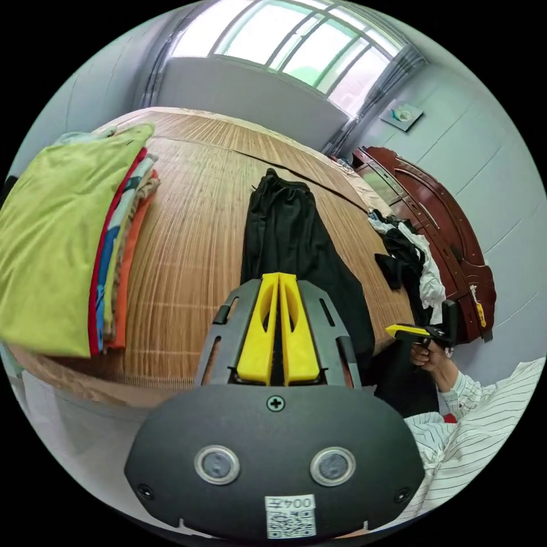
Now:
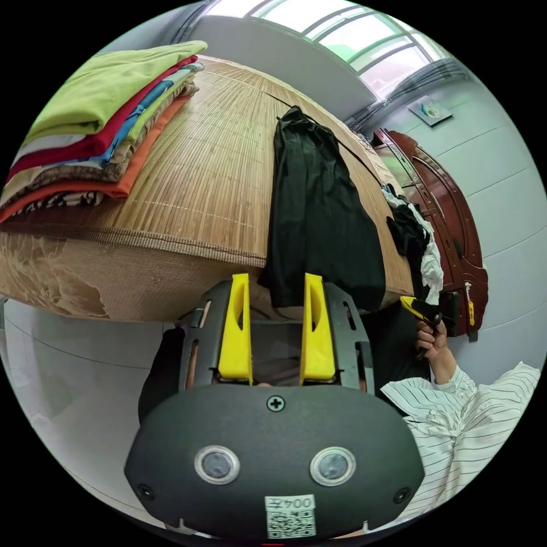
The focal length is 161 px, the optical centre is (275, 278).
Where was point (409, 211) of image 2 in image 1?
[399, 233]
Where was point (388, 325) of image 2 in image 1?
[388, 366]
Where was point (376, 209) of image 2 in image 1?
[362, 251]
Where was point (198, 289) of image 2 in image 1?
hidden
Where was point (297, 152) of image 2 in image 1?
[266, 235]
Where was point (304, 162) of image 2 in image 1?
[274, 245]
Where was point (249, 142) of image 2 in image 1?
[216, 240]
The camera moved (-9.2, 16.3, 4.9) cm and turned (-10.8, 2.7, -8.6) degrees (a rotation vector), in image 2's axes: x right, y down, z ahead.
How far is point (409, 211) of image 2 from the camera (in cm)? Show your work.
Same point in image 1: (399, 233)
Lens distortion: too large to triangulate
Depth ~ 101.3 cm
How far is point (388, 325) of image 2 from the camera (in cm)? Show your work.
Same point in image 1: (388, 366)
Lens distortion: too large to triangulate
Depth ~ 68.5 cm
